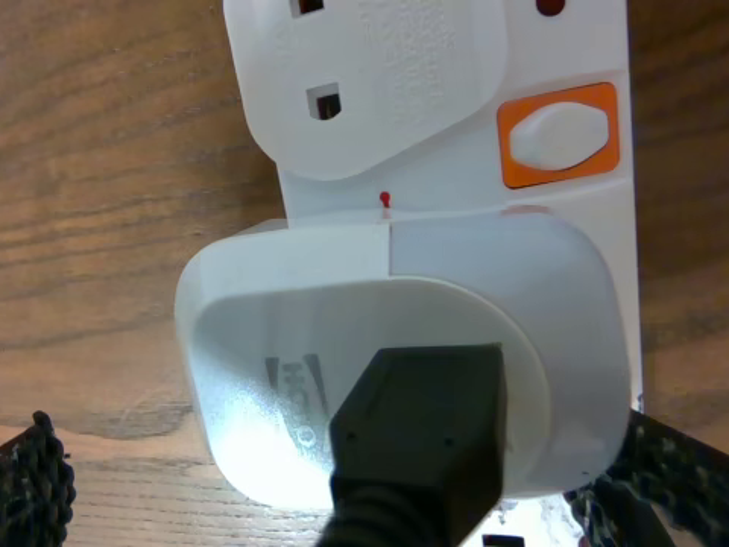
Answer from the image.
fingertip approach distance the white adapter at column 438, row 107 (metres) ... 0.018
in-plane offset from the tool axis to the white adapter at column 438, row 107 (metres) ... 0.025 to the right, 0.061 up
